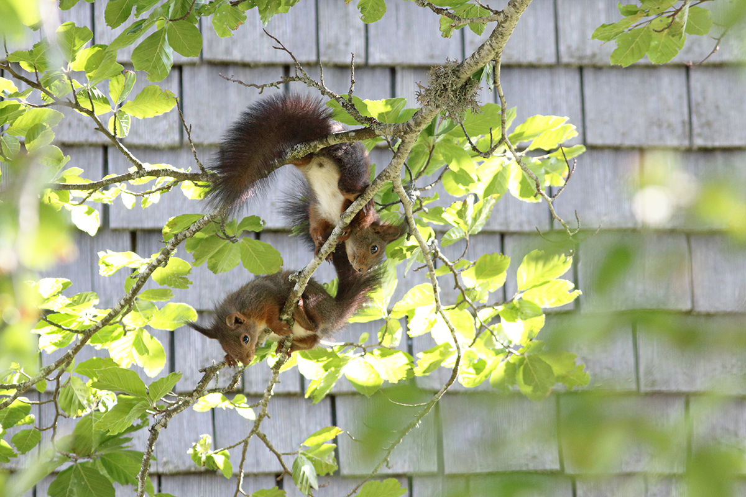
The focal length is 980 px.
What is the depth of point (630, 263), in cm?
48.0
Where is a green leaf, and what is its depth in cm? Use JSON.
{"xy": [33, 120], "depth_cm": 95.9}
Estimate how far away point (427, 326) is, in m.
1.06
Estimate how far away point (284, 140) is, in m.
1.03
